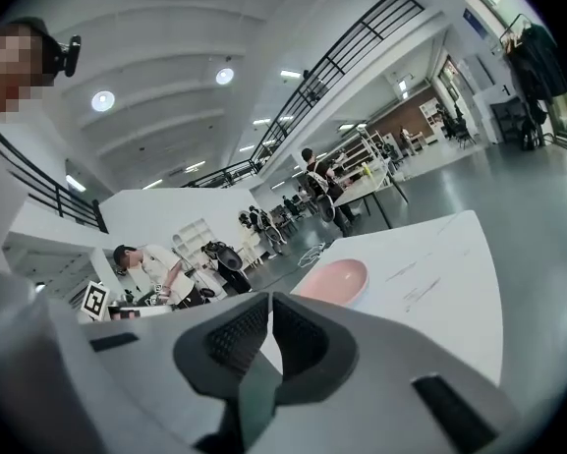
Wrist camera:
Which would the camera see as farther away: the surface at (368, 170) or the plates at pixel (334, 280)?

the surface at (368, 170)

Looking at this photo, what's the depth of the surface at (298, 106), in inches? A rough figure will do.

154 inches

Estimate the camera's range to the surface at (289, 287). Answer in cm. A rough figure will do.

215 centimetres

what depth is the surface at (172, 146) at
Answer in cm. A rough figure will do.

520 centimetres

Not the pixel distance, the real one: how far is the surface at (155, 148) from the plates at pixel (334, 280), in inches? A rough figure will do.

310 inches

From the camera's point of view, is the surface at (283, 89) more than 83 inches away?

yes

